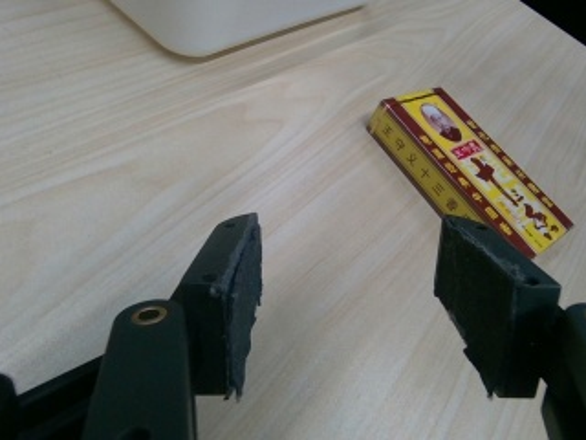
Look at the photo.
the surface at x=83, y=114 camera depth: 195 millimeters
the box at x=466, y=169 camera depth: 216 millimeters
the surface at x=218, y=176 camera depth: 198 millimeters
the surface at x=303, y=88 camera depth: 255 millimeters
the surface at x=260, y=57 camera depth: 260 millimeters
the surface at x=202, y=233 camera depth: 178 millimeters
